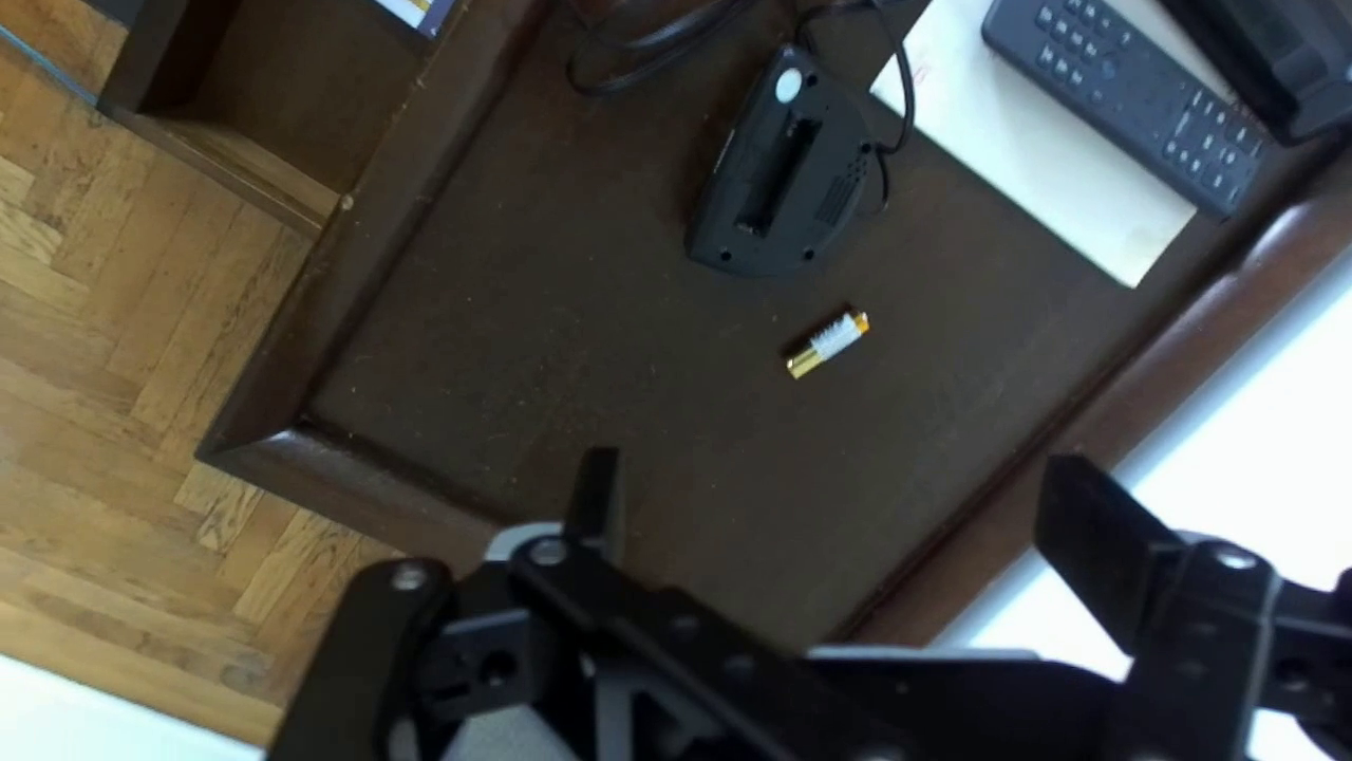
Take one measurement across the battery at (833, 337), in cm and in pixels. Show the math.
Physical size ≈ 5.0 cm
Endpoints: (788, 368), (866, 316)
Size in the image = √((866 − 788)² + (368 − 316)²) = 94 px
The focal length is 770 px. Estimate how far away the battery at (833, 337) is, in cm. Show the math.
Distance = focal length × physical size ÷ size in the image = 770 × 5.0 ÷ 94 = 41.0 cm
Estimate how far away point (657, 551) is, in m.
0.480
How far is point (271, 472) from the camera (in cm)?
40.4
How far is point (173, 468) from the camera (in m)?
1.192
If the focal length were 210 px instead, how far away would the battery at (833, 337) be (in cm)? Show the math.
Distance = focal length × physical size ÷ size in the image = 210 × 5.0 ÷ 94 = 11.2 cm
